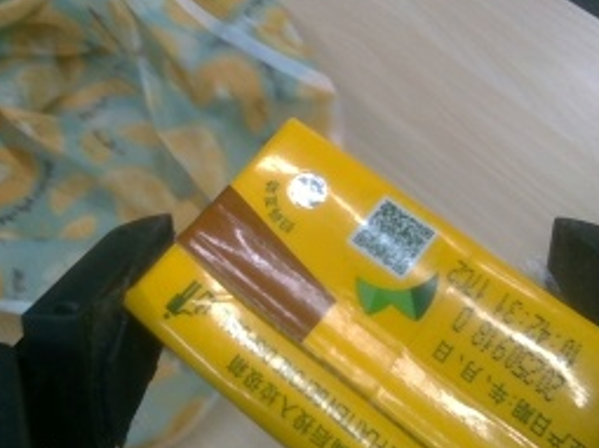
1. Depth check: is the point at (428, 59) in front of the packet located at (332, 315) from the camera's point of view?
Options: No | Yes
No
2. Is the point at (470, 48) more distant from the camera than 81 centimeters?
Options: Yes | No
No
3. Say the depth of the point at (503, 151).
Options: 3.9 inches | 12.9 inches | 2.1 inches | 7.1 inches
12.9 inches
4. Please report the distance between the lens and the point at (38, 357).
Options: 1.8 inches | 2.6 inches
2.6 inches
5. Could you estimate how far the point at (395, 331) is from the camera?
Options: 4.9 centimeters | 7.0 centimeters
7.0 centimeters
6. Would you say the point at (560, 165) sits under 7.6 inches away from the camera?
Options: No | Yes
No
